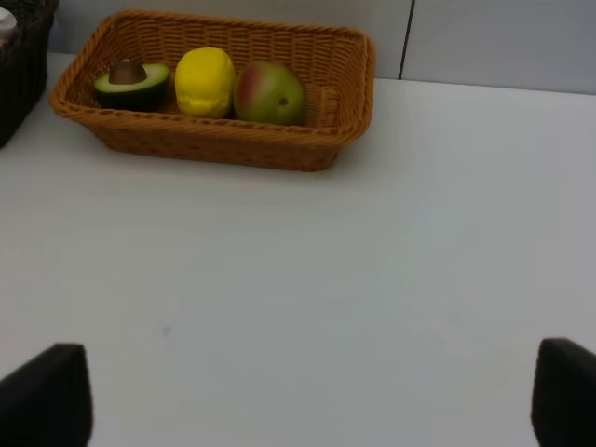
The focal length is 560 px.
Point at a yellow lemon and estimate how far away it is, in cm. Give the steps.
Pixel: (206, 69)
Edge pixels: (175, 82), (233, 82)
Apparent size = 233 - 175 = 58 px
Real size ≈ 5.3 cm
Depth = focal length * real size / apparent size = 560 * 5.3 / 58 = 51.2 cm
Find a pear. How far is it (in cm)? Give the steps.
Pixel: (270, 93)
Edge pixels: (235, 88), (305, 97)
Apparent size = sqrt((305 - 235)^2 + (97 - 88)^2) = 71 px
Real size ≈ 6.4 cm
Depth = focal length * real size / apparent size = 560 * 6.4 / 71 = 50.5 cm
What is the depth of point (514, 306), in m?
0.426
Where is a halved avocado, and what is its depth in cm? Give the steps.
Pixel: (140, 97)
Edge pixels: (95, 87), (167, 87)
Apparent size = 167 - 95 = 72 px
Real size ≈ 6.7 cm
Depth = focal length * real size / apparent size = 560 * 6.7 / 72 = 52.1 cm
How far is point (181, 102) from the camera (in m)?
0.529
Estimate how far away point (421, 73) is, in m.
0.641
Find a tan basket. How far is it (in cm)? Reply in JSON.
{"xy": [330, 58], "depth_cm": 60.4}
